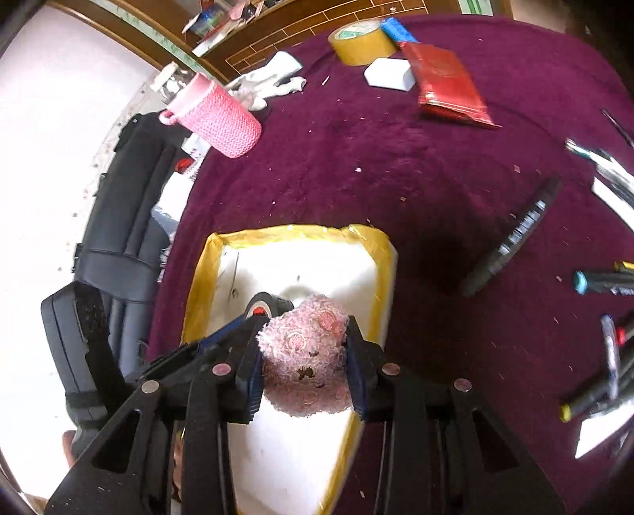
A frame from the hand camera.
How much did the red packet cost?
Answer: Can't tell from the photo.
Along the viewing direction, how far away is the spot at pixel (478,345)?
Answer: 13.4 cm.
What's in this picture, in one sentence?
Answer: A gripper's view of a cluttered purple-covered table, with a fuzzy pink item between its jaws above a yellow-edged white tray.
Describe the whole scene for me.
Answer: A black gripper holds a fluffy pink object over a white tray edged with yellow tape, on a table with a dark purple cloth. Around it are a red packet, a roll of tape, a white block, a pink textured cup and a scatter of pens and markers. A black chair and a pale floor show on the left.
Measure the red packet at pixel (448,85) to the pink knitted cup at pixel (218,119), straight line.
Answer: 28.5 cm.
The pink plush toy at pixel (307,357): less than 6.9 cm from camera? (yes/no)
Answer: No.
